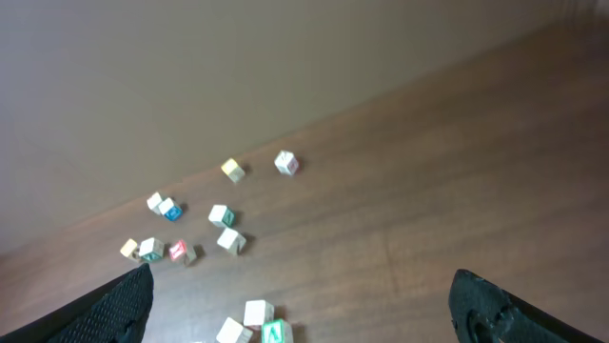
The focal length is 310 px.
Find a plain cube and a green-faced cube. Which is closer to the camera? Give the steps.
Plain cube: at (231, 241), depth ~ 50.4 cm
Green-faced cube: at (150, 247), depth ~ 57.2 cm
Depths: 50.4 < 57.2
Answer: plain cube
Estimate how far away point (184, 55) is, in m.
0.520
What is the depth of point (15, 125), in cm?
57.1
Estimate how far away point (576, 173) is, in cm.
38.5
